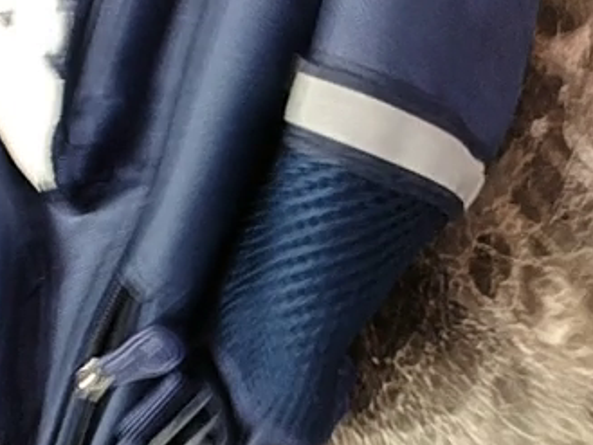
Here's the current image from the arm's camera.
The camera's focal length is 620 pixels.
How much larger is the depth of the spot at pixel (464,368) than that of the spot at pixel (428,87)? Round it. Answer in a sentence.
Subtracting the depth of the spot at pixel (428,87) from that of the spot at pixel (464,368) gives 6 centimeters.

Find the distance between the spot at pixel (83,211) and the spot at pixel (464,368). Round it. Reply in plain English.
Straight-line distance, the spot at pixel (83,211) to the spot at pixel (464,368): 12 centimeters.

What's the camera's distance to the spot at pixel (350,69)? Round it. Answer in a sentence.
The range from the camera to the spot at pixel (350,69) is 12 centimeters.

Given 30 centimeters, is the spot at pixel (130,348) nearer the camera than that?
Yes

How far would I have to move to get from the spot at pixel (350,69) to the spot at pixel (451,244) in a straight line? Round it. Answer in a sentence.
The spot at pixel (350,69) and the spot at pixel (451,244) sit about 9 centimeters from each other.

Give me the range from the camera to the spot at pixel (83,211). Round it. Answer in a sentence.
The distance between the lens and the spot at pixel (83,211) is 17 centimeters.

